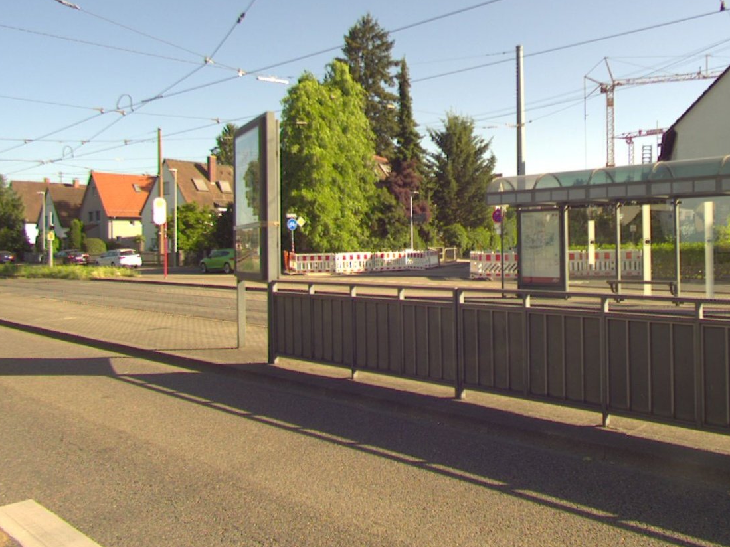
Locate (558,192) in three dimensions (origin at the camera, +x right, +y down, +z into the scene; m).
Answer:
(4.22, -1.71, 14.03)

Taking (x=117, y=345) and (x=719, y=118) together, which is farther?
(x=719, y=118)

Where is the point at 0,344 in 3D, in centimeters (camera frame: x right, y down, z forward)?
(-583, 108, 1170)

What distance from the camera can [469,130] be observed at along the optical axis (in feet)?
189

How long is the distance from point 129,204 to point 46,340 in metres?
70.9

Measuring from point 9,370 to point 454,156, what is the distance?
163 feet

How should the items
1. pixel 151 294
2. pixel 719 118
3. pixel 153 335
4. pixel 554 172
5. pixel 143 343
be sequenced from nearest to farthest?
pixel 143 343
pixel 153 335
pixel 554 172
pixel 151 294
pixel 719 118

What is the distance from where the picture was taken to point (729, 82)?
27.7 m

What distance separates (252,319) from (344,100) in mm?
30530

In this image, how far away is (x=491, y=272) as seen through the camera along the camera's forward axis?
28.6m

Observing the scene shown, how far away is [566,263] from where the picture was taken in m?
15.5

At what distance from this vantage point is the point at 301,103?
127 ft

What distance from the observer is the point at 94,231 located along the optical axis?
256ft

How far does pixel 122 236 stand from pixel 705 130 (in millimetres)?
64610

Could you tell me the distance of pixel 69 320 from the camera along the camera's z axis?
13.7 metres

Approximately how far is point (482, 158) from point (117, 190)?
44031 millimetres

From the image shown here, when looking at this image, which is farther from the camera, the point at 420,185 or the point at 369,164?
the point at 420,185

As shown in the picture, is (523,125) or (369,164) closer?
(523,125)

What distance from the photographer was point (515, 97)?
2957cm

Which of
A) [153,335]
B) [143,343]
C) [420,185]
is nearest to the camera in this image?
[143,343]

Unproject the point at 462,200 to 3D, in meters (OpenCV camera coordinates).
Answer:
(8.63, -6.25, 57.35)

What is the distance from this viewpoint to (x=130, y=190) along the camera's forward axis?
264 ft

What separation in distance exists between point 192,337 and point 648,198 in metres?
9.74
